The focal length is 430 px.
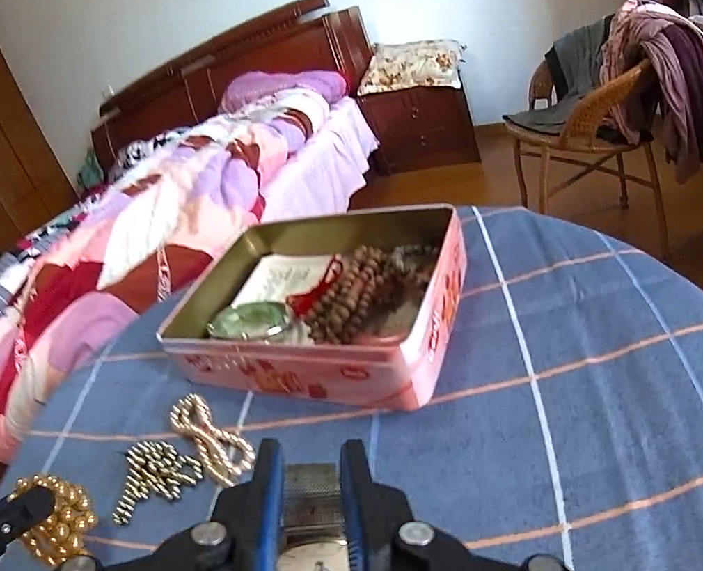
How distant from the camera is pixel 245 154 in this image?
3.700 ft

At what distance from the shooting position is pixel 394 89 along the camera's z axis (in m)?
1.939

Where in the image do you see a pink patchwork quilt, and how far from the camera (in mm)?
(150,232), 881 mm

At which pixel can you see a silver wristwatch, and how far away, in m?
(314,539), 0.101 m

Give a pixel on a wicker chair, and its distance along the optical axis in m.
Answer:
(589, 128), 0.909 m

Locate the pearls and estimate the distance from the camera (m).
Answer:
[60, 518], 0.175 m

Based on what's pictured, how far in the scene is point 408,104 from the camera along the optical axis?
6.472ft

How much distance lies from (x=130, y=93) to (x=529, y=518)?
3111mm

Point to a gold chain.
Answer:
[206,427]

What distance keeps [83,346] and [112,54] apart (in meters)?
2.799

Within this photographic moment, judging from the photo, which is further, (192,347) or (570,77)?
(570,77)

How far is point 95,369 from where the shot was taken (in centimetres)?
35.7

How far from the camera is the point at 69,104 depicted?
2643 mm

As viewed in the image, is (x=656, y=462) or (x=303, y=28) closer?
(x=656, y=462)

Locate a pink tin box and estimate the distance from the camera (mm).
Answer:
(317, 316), 293 mm

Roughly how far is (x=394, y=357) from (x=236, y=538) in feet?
0.480

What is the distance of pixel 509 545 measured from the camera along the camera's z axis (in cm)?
14.9

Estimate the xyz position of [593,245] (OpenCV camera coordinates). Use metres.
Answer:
(0.182, -0.036, 0.284)

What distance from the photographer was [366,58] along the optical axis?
2000 millimetres

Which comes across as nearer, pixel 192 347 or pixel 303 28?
pixel 192 347

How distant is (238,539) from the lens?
0.072 metres

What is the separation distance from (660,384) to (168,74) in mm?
2889

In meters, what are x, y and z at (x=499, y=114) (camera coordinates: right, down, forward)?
(0.862, -1.000, 2.229)
